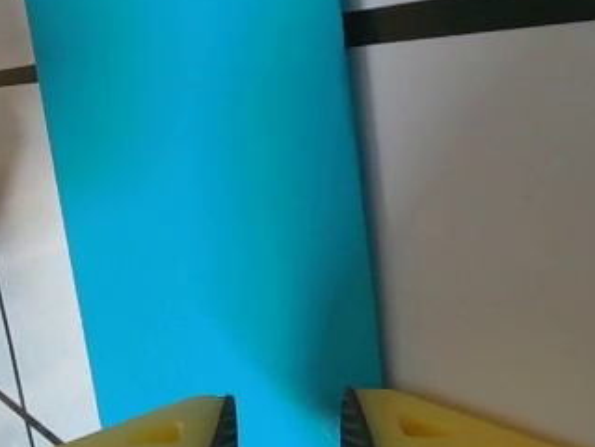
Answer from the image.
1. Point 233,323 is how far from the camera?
11.6 cm
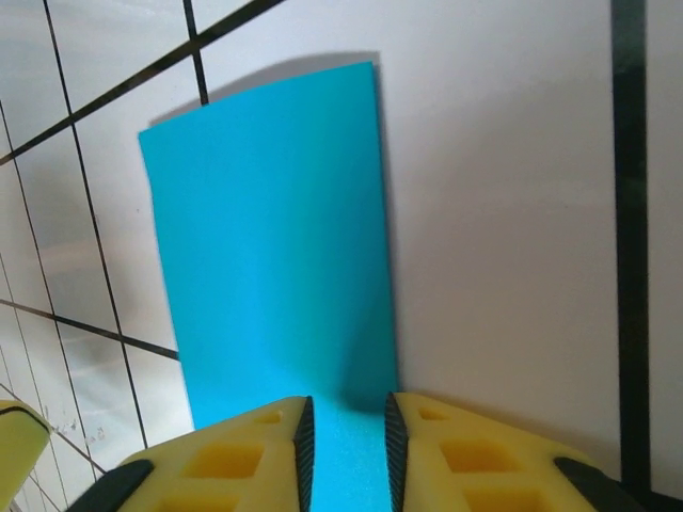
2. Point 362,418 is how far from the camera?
10.3 cm
